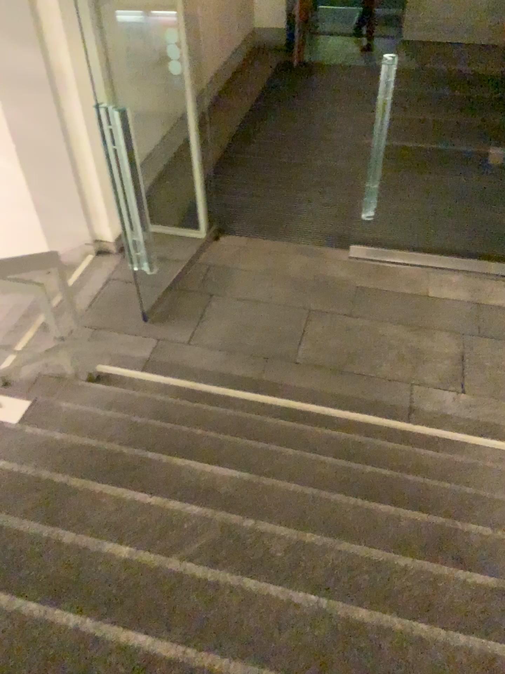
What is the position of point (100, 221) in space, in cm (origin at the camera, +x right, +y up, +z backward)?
(-125, 89, -463)

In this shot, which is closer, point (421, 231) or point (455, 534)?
point (455, 534)

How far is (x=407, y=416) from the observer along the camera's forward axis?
3.34 metres

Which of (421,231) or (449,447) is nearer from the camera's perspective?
(449,447)

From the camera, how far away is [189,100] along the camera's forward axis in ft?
13.2

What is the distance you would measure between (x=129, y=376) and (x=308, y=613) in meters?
2.15

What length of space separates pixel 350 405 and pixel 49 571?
6.81ft

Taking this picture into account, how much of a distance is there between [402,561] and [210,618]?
75 cm

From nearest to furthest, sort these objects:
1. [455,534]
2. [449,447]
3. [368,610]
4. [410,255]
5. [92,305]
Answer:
[368,610] → [455,534] → [449,447] → [92,305] → [410,255]

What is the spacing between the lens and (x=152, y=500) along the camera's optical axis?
2.25 metres

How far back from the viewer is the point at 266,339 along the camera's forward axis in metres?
3.98

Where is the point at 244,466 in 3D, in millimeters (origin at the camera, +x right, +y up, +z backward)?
(-31, -632, -2613)

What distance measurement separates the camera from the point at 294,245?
4.78 metres

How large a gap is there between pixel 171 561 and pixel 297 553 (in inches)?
18.5

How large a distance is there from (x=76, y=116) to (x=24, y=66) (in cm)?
44

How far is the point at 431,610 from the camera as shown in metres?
1.83

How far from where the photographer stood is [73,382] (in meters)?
3.44

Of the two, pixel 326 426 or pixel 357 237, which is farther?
pixel 357 237

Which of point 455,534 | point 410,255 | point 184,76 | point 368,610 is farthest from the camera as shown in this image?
point 410,255

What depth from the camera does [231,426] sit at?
3.03 m

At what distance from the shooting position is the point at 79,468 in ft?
7.91

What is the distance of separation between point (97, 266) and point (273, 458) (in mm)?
2644

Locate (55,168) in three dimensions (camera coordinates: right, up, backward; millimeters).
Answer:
(-1494, 1228, -4285)
